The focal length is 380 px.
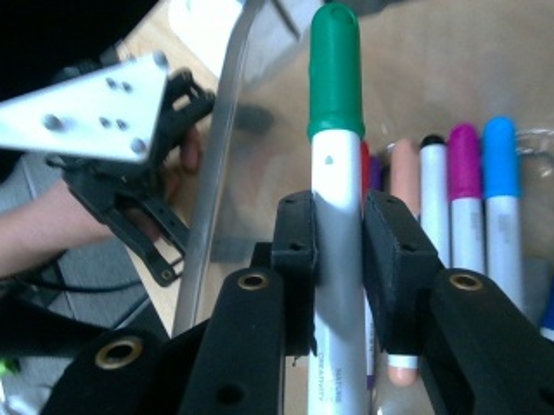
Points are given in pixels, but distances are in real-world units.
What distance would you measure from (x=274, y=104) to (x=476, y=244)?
0.185 meters

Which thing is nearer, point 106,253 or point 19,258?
point 19,258

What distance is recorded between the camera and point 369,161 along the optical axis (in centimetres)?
22.2

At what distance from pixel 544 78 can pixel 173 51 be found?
0.319 meters

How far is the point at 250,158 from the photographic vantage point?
11.64 inches

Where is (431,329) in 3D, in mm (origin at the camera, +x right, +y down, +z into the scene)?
(30, 24, 72)

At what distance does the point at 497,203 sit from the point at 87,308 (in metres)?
1.138

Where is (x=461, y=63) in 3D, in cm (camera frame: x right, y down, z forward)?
(12.1, -9.4, 23.7)

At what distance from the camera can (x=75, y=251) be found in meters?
1.328

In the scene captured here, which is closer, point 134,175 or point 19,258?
point 134,175

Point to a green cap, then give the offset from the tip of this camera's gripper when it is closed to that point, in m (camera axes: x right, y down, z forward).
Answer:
[333,78], offset (0.000, -0.042, -0.009)

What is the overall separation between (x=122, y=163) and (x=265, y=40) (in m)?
0.114

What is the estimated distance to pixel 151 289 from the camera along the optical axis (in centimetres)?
30.0

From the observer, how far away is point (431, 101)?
23.9cm

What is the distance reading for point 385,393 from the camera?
20.2cm

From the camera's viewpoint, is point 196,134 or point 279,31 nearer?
point 279,31

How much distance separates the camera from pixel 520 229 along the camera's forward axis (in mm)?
181

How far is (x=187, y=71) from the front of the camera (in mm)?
268
